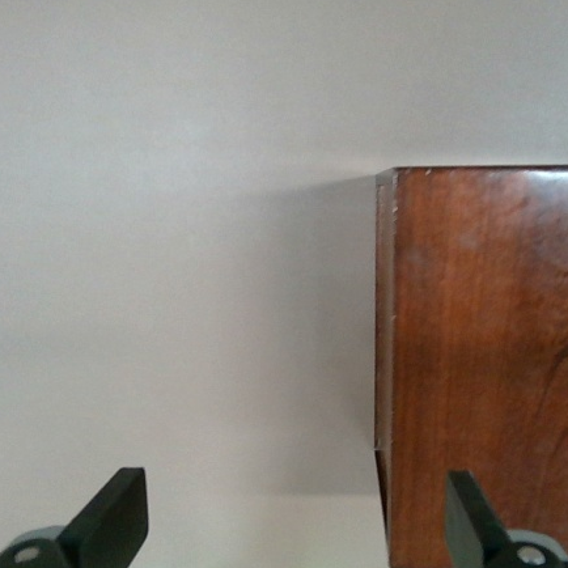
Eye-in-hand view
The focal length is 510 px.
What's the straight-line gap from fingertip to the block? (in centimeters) 30.0 cm
